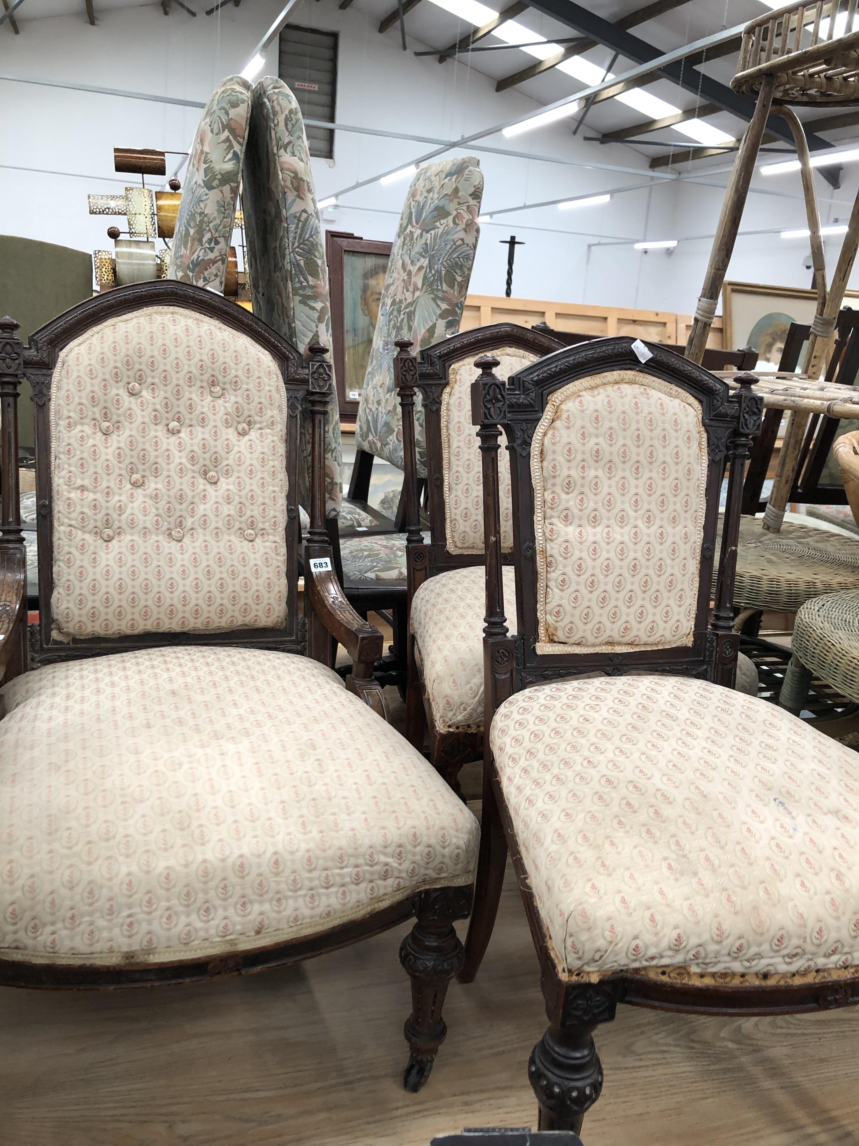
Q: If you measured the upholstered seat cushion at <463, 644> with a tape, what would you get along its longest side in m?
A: 0.45 metres
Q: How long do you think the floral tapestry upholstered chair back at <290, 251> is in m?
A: 0.60 metres
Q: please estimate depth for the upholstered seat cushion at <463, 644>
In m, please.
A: 1.60 metres
